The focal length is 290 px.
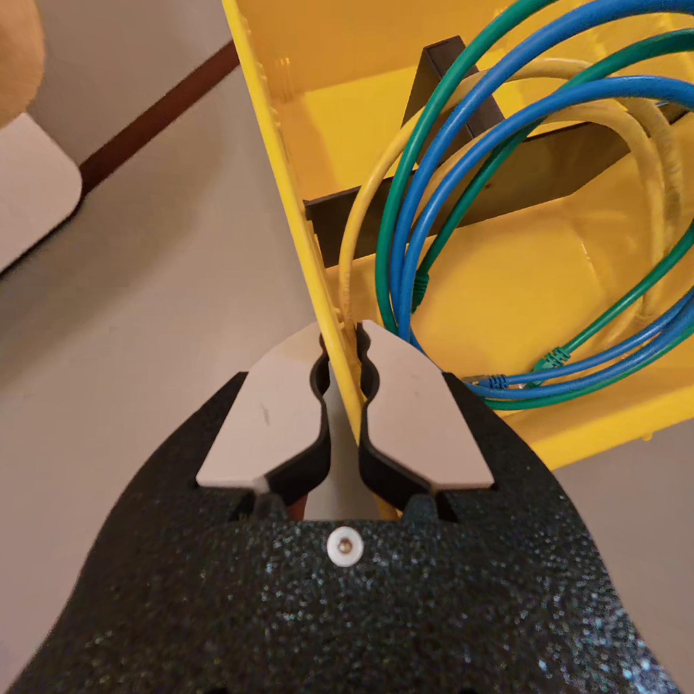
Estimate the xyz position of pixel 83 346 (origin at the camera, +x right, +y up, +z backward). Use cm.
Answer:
(-18.0, 0.0, -19.9)

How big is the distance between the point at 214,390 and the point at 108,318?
89 millimetres

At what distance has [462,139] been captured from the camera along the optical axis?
0.512 ft

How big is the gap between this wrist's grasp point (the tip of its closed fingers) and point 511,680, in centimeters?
12.1

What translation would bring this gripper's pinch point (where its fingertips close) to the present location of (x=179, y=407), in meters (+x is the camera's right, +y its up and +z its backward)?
(-0.113, -0.051, -0.054)

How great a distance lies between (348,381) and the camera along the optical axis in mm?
105

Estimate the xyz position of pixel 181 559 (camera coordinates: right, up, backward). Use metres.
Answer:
(-0.027, -0.035, -0.047)

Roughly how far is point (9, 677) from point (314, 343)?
29.2cm

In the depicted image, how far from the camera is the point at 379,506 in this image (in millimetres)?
116

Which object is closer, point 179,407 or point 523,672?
point 523,672

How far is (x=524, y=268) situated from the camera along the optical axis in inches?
7.96

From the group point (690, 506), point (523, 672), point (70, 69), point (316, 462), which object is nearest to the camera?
point (523, 672)

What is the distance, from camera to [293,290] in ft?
0.676

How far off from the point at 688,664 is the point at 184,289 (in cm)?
41.3

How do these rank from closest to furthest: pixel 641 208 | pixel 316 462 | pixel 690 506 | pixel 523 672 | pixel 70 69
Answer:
pixel 523 672 < pixel 316 462 < pixel 641 208 < pixel 690 506 < pixel 70 69

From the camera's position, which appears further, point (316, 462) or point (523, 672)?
point (316, 462)

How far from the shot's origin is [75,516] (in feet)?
0.619

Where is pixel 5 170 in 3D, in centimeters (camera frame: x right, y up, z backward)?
(-24.0, 12.4, -20.5)

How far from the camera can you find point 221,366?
200mm

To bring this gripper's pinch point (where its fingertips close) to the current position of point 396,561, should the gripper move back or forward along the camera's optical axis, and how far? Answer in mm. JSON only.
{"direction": "back", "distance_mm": 96}

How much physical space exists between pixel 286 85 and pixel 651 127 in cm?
20.7

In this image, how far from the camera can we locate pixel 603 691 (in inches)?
1.41

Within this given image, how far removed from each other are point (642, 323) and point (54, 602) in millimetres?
412

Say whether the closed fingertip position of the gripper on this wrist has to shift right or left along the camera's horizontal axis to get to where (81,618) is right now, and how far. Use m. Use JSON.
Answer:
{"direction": "left", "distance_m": 0.040}

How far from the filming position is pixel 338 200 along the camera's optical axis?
0.129m

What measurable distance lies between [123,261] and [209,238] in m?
0.062

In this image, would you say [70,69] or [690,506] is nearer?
[690,506]
